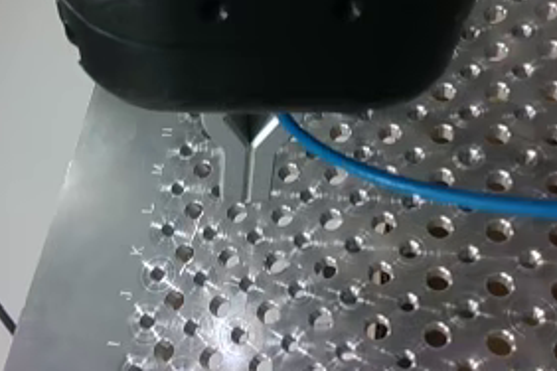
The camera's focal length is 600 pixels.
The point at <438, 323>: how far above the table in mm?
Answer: It's 0mm up.
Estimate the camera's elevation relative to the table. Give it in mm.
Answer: The camera is at 231mm.
